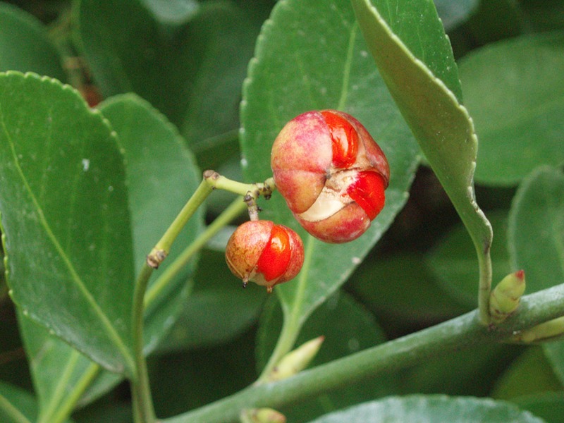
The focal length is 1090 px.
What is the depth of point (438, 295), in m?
0.141
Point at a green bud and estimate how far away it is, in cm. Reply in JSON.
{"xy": [296, 359], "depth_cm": 9.7}
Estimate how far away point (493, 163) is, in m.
0.118
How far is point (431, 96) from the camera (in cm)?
7.3
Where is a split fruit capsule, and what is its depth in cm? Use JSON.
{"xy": [330, 173], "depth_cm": 7.3}
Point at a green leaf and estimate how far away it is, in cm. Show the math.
Pixel: (156, 200)
Edges: (144, 101), (167, 331)
Size in pixels = √((167 − 144)² + (331 − 101)²) = 231 px
Actual size ≈ 2.3 cm
Depth = focal length × actual size / size in pixels = 1090 × 2.3 / 231 = 10.9 cm
